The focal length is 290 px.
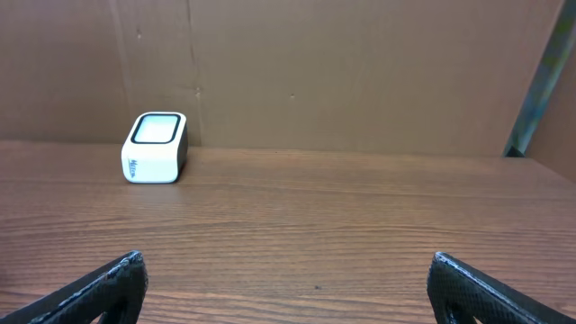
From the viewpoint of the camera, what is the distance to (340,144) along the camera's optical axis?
639mm

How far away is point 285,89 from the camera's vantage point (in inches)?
23.17

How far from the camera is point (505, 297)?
2.54 inches

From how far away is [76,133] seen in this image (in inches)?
25.00

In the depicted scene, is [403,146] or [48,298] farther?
[403,146]

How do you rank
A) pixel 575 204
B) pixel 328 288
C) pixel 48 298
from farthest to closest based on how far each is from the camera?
pixel 575 204 → pixel 328 288 → pixel 48 298

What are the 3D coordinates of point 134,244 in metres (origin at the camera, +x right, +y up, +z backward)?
(-0.187, -0.104, -0.360)

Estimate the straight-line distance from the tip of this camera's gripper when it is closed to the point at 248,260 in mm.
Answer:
264

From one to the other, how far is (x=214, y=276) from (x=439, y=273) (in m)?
0.278

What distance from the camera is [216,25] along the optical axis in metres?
0.540

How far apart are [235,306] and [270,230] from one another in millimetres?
120

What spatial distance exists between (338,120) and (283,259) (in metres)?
0.356

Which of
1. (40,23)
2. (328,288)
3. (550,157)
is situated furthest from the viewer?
(550,157)

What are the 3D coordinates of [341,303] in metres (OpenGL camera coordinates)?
(0.057, -0.144, -0.293)

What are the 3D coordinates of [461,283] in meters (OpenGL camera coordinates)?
(0.047, -0.033, -0.078)

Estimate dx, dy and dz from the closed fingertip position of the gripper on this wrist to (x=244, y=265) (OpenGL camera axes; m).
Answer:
(-0.047, -0.086, -0.240)

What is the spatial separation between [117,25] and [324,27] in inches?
15.20

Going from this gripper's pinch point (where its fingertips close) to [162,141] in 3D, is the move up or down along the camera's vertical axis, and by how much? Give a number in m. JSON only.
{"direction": "up", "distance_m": 0.067}

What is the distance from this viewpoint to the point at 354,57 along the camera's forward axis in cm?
56.0

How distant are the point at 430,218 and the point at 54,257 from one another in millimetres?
492

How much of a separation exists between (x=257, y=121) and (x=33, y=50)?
1.486 feet

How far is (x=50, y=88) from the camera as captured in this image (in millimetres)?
593

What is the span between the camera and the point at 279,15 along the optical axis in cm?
53.1

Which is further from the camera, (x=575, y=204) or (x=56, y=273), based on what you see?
(x=575, y=204)

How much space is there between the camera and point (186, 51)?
0.560 m

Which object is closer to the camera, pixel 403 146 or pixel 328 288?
pixel 328 288

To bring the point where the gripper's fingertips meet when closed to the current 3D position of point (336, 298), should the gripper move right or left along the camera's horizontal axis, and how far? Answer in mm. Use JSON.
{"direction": "right", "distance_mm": 52}
